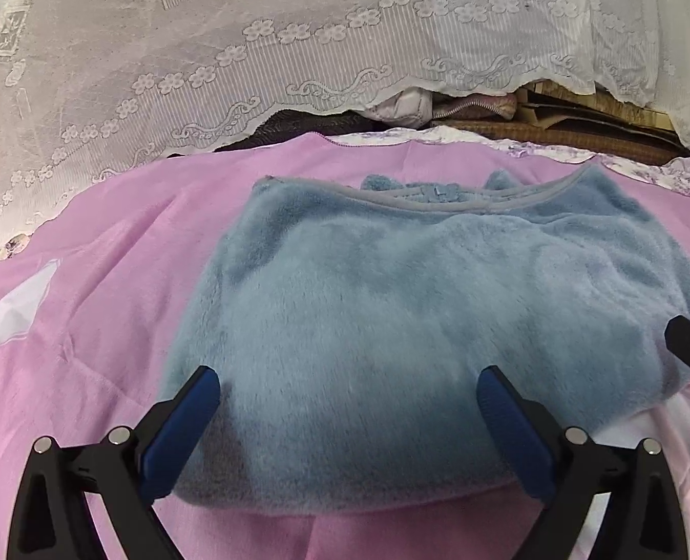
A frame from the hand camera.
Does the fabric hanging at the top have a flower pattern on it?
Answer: Yes, it has a flower pattern.
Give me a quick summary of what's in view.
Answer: A blue-grey plush garment lies on a pink-lilac cover in front of the gripper, with pale lacy fabric hanging behind it.
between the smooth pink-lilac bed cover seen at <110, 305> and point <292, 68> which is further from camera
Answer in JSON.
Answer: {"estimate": "point <292, 68>"}
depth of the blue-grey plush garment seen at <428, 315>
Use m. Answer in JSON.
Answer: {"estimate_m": 0.147}
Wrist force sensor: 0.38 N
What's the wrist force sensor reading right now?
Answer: The wrist force sensor reads 0.38 N.
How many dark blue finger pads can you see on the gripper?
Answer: There are two dark blue finger pads.
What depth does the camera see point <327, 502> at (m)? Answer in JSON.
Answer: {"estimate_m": 0.095}
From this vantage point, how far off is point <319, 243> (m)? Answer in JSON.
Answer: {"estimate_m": 0.185}
